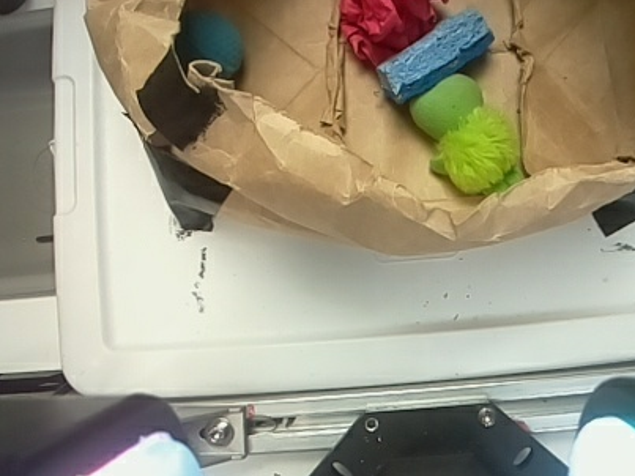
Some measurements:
**Question:** What's the distance to the white tabletop at (407, 300) from the camera position?
**Answer:** 283 mm.

**Question:** Range to pixel (145, 230)?
**Answer:** 306 mm.

**Question:** Does pixel (278, 30) fall at a range of less than 600 mm from the camera?
**Answer:** Yes.

**Question:** Tell me the distance from the camera to pixel (369, 2).
**Answer:** 268 mm.

**Question:** Tell me how far into the scene pixel (315, 344) sits, measured from the camera.
**Answer:** 287 mm.

